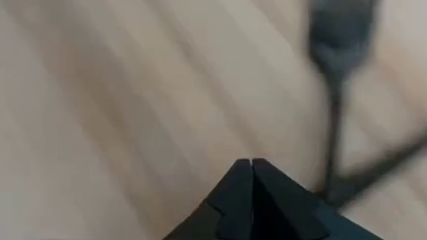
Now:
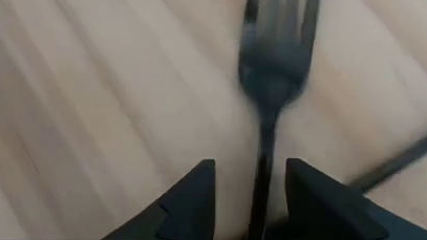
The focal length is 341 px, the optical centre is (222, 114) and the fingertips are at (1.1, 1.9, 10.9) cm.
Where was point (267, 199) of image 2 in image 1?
[337, 157]
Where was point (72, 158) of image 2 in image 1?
[160, 126]
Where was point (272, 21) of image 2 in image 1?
out of view
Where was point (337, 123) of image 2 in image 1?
[396, 89]
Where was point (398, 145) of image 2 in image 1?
out of view
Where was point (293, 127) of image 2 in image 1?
[357, 91]
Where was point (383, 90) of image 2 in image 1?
out of view
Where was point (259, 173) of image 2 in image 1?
[329, 135]
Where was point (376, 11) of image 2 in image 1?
out of view
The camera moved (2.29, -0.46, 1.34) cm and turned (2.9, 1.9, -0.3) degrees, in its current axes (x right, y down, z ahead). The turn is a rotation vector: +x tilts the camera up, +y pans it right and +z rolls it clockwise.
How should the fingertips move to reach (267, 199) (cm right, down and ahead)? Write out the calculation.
In image 1: (337, 157)
Lens distortion: small
With the camera's turn undone = (337, 157) rotated by (-2.9, -1.9, 0.3) degrees = (325, 175)
Disparity in x = 325 - 267 = 58 px
Pixels from centre = 325 - 222 = 103 px
Depth = (focal length × move right - pixels from centre × move ahead) / disparity = (341 × 2.29 - 103 × 1.34) / 58 = (780.89 - 138.02) / 58 = 642.87 / 58 = 11.1 cm
Right of the camera = (x - centre x) × depth / focal length = (267 - 222) × 11.1 / 341 = 1.5 cm
Down from the camera = (y - centre y) × depth / focal length = (199 - 114) × 11.1 / 341 = 2.8 cm
Offset = (right, down, depth) - fingertips = (1.5, 2.8, 11.1) - (1.1, 1.9, 10.9) = (0.4, 0.9, 0.2) cm
Between the fingers? yes
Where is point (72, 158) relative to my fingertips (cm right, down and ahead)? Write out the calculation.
In image 1: (160, 126)
Lens distortion: small
With the camera's turn undone = (160, 126) rotated by (-2.9, -1.9, 0.3) degrees = (148, 143)
Disparity in x = 148 - 72 = 76 px
Pixels from centre = 148 - 222 = -74 px
Depth = (focal length × move right - pixels from centre × move ahead) / disparity = (341 × 2.29 - (-74) × 1.34) / 76 = (780.89 - (-99.16)) / 76 = 880.05 / 76 = 11.6 cm
Right of the camera = (x - centre x) × depth / focal length = (72 - 222) × 11.6 / 341 = -5.1 cm
Down from the camera = (y - centre y) × depth / focal length = (158 - 114) × 11.6 / 341 = 1.5 cm
Offset = (right, down, depth) - fingertips = (-5.1, 1.5, 11.6) - (1.1, 1.9, 10.9) = (-6.2, -0.4, 0.7) cm
Between the fingers? no
